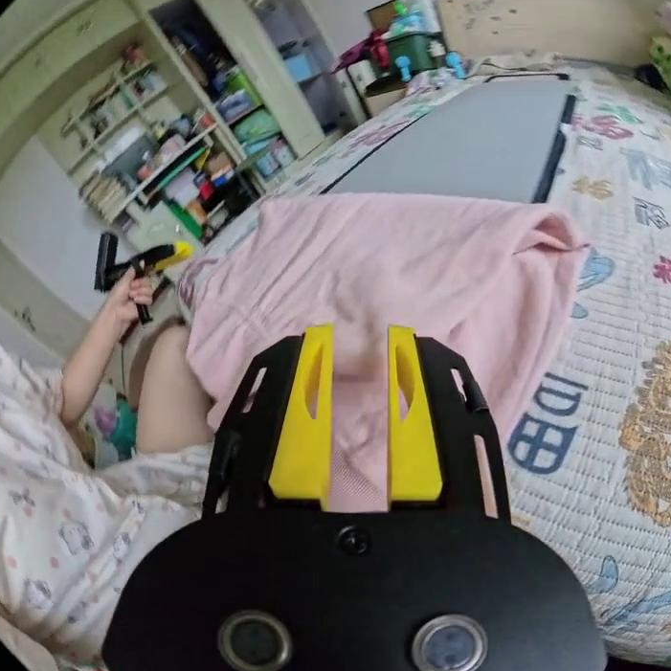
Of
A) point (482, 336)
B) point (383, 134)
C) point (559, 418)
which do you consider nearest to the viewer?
point (559, 418)

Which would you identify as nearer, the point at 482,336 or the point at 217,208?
the point at 482,336

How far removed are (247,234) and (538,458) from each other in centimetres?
89.6

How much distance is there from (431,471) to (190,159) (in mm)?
3082

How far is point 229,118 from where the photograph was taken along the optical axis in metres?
2.08

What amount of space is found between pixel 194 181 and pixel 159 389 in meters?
2.87

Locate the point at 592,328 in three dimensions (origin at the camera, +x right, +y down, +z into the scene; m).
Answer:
(0.273, -0.007, 0.206)

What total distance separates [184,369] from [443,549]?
2.058ft

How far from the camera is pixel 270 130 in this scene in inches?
94.21

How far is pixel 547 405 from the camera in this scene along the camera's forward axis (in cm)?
20.0

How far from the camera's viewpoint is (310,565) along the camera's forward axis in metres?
0.04

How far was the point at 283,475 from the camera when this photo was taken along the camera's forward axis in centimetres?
6.4

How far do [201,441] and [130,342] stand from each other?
321.5 cm

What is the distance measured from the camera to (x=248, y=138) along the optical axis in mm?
2344

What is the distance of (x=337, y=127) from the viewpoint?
114.82 inches

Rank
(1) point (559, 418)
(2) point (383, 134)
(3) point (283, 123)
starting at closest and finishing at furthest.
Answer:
(1) point (559, 418)
(2) point (383, 134)
(3) point (283, 123)

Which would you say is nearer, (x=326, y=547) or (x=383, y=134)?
(x=326, y=547)

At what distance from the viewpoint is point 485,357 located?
23.7 centimetres

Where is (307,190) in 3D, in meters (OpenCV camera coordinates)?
(-0.096, -0.472, 0.803)

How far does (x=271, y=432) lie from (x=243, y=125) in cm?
326.2

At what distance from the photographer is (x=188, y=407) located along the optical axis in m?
0.53

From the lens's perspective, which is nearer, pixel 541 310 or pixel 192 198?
pixel 541 310

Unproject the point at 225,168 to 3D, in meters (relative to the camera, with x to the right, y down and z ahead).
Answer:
(-1.174, -1.722, 2.381)
